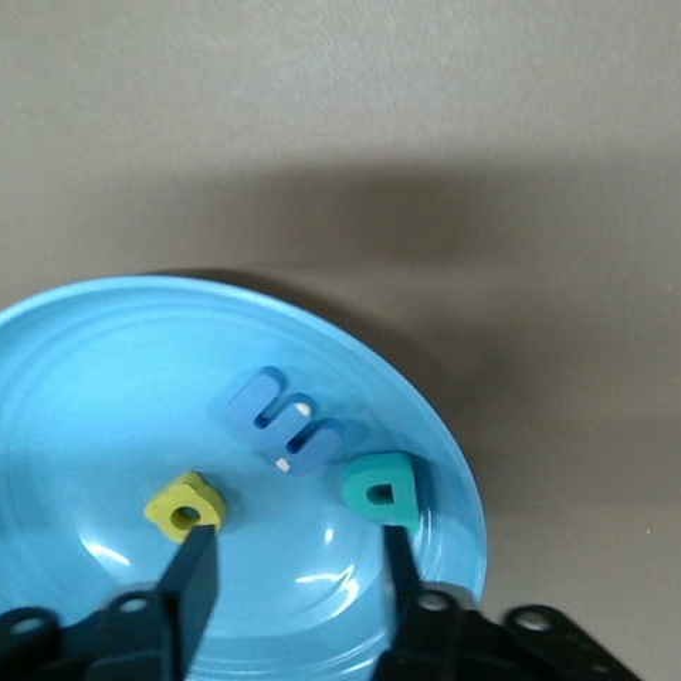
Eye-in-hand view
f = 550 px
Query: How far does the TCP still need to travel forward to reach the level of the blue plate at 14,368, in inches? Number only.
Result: 0.7
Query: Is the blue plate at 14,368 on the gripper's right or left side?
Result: left
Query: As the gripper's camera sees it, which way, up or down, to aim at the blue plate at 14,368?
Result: up
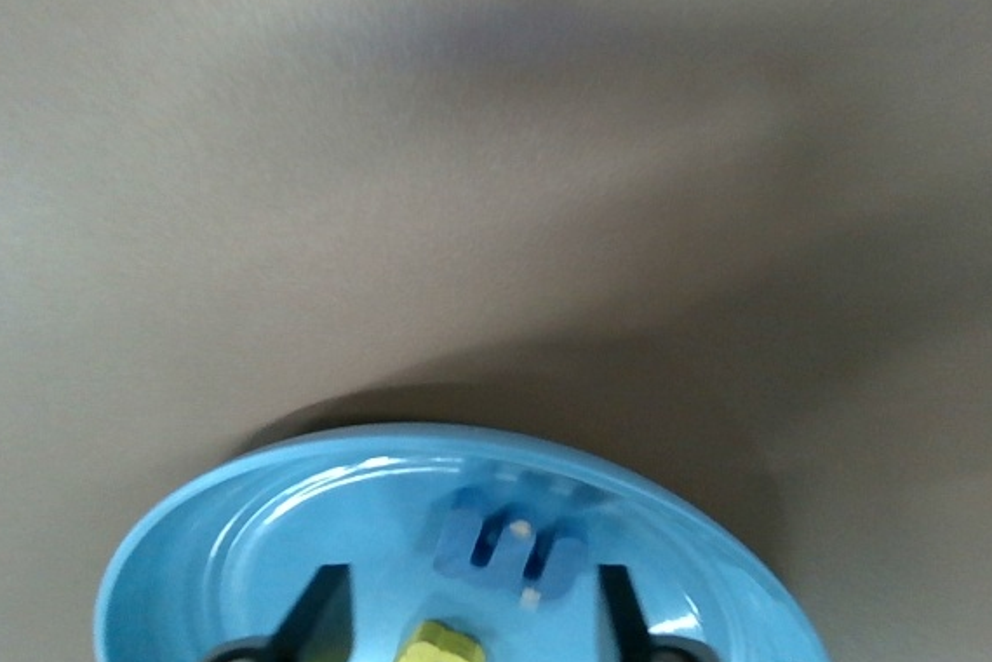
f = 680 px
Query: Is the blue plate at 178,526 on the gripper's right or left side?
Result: left
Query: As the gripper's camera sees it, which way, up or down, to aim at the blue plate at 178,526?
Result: up
